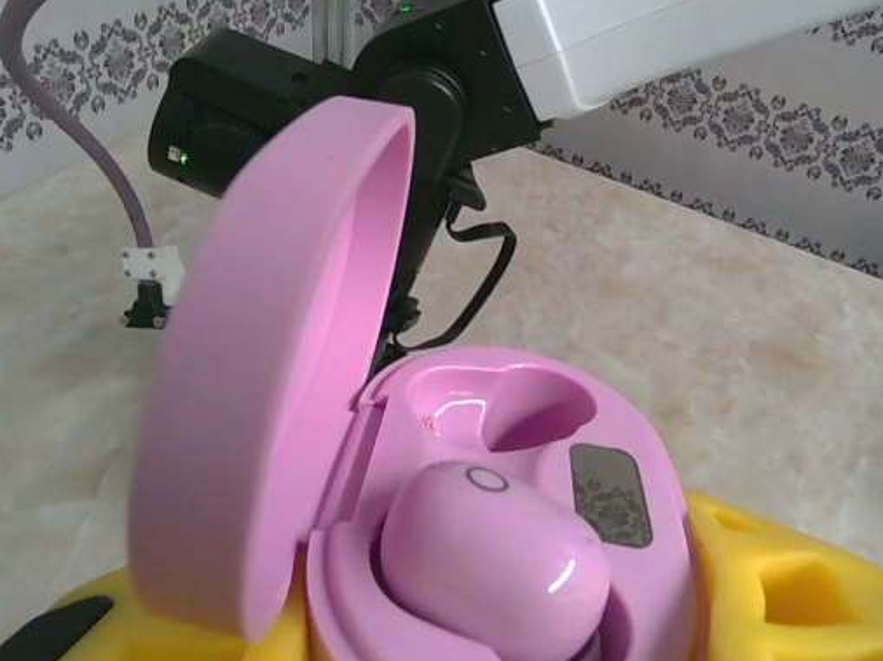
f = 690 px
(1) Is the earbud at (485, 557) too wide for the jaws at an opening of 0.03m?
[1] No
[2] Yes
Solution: 1
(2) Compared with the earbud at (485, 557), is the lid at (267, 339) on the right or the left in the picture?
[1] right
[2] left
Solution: 2
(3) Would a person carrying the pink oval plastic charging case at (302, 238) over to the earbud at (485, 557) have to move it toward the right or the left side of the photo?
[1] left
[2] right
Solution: 2
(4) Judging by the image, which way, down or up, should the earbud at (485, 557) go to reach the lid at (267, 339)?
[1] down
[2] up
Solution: 2
